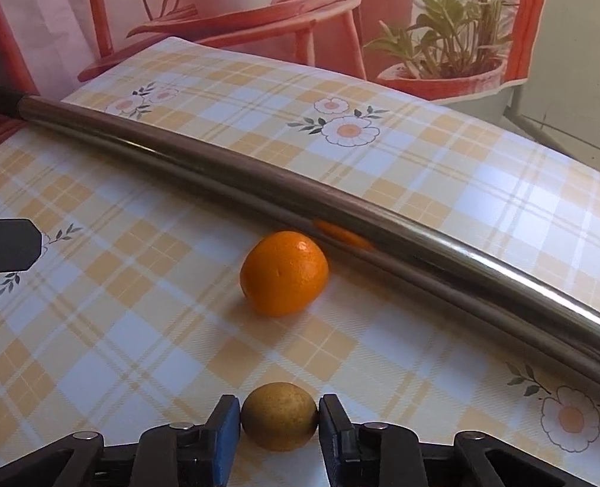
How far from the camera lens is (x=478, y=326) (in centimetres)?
18.9

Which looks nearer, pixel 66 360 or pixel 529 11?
pixel 66 360

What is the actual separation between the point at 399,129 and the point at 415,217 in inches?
3.63

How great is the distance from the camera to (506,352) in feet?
0.59

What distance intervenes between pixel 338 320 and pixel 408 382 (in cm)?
4.3

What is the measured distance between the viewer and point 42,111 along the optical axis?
1.171ft

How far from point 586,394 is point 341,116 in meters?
0.24

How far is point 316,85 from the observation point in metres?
0.36

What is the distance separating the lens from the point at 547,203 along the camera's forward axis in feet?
0.80

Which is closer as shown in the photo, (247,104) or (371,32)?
(247,104)

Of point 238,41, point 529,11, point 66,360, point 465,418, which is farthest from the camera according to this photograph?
point 529,11

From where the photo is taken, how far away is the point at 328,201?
214 millimetres

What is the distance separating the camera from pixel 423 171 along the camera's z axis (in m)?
0.27

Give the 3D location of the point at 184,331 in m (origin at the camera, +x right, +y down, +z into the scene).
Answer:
(-0.054, 0.041, 0.201)

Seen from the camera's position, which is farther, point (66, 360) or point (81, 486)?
point (66, 360)

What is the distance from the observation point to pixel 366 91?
13.65 inches

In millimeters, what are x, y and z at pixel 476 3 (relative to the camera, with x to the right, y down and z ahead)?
(352, -492, 746)

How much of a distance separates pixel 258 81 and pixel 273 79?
1.3 centimetres

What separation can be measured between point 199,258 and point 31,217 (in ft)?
0.49

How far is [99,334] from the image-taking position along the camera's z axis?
0.20m

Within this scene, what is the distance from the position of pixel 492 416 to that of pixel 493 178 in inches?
6.16

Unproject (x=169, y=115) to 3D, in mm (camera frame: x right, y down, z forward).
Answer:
(-105, -108, 345)

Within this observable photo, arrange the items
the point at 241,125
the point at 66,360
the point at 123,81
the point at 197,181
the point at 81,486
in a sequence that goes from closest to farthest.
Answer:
1. the point at 81,486
2. the point at 66,360
3. the point at 197,181
4. the point at 241,125
5. the point at 123,81
